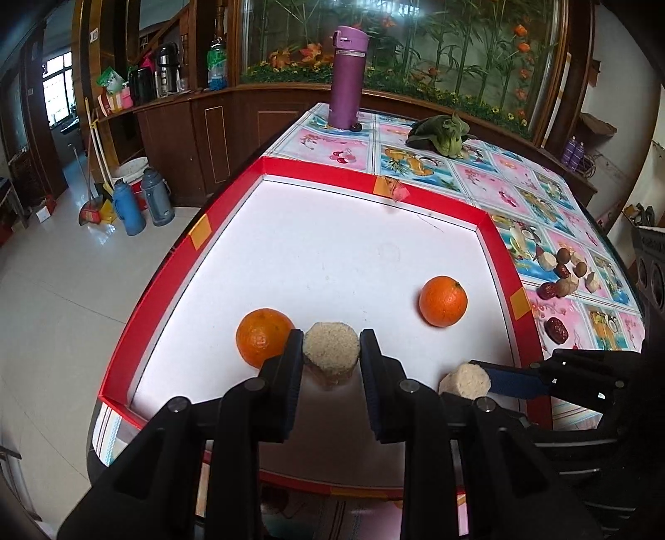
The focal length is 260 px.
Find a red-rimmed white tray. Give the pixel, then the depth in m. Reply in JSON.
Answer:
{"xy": [499, 249], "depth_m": 0.205}

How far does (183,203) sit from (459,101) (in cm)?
171.5

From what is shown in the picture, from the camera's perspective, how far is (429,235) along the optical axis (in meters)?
0.23

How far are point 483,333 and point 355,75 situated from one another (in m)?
0.46

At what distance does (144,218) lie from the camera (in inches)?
49.16

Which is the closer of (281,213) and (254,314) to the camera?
(254,314)

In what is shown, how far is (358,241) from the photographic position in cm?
20.8

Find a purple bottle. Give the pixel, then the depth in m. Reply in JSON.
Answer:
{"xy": [348, 79], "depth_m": 0.369}

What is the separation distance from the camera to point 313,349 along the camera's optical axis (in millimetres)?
108

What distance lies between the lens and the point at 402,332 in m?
0.15

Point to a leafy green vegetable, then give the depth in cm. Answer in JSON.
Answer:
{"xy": [441, 135], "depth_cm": 38.2}

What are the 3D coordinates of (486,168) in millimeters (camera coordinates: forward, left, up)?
(418, -321, 216)

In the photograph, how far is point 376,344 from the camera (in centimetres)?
10.6

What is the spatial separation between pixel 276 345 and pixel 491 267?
209 mm

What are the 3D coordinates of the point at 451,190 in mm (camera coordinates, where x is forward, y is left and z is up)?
(313, -169, 115)

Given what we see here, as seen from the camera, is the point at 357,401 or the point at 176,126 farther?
the point at 176,126

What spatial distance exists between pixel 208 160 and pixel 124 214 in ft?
1.98

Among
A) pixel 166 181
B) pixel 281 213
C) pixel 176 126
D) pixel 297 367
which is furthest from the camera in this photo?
pixel 166 181

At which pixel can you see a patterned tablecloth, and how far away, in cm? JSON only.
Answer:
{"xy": [478, 175], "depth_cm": 38.0}

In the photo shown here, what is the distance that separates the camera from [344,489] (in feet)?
0.27

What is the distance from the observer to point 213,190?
136.1cm
